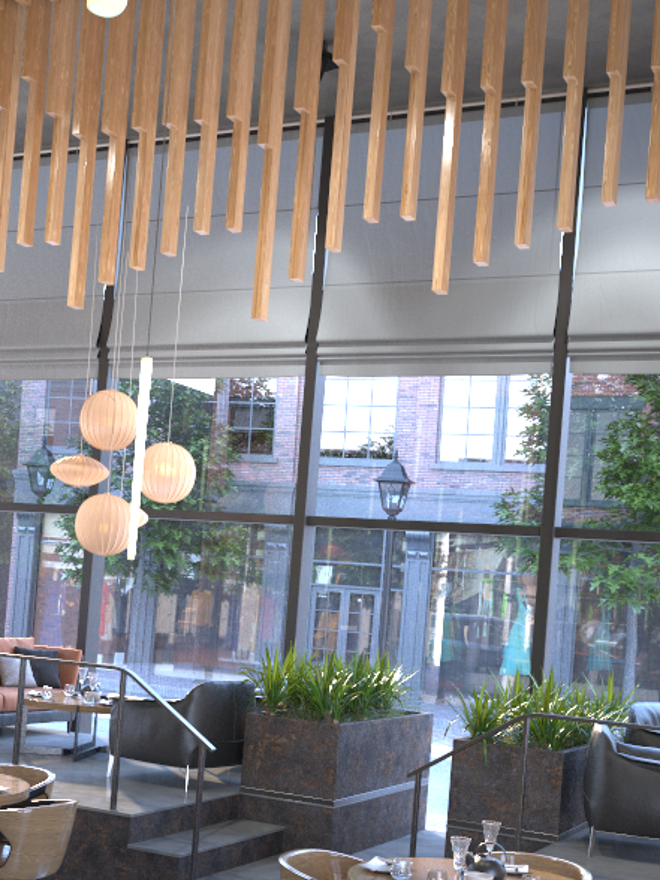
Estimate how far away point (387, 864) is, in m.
5.65
